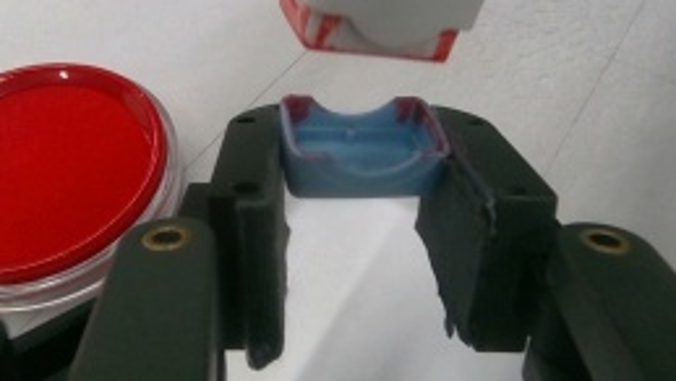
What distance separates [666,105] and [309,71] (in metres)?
0.12

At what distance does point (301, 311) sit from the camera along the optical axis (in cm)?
14.7

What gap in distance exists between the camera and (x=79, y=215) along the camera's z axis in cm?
14.7

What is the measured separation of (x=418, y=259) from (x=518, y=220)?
92 millimetres

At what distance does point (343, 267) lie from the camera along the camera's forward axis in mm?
155

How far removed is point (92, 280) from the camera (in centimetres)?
14.5

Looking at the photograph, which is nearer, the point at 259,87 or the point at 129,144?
the point at 129,144

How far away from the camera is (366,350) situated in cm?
14.2

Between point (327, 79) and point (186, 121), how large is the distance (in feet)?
0.17

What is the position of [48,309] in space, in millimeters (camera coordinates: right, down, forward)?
(-76, 31, 144)

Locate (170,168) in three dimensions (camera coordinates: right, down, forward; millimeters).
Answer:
(-47, -6, 159)

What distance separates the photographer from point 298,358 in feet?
0.46

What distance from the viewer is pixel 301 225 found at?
163mm

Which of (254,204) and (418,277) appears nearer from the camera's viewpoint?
(254,204)

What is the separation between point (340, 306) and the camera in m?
0.15

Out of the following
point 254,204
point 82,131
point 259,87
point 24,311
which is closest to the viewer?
point 254,204

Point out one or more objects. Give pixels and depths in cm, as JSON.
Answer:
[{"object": "blue cap", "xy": [358, 150], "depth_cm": 8.2}]

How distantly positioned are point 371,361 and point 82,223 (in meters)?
0.08
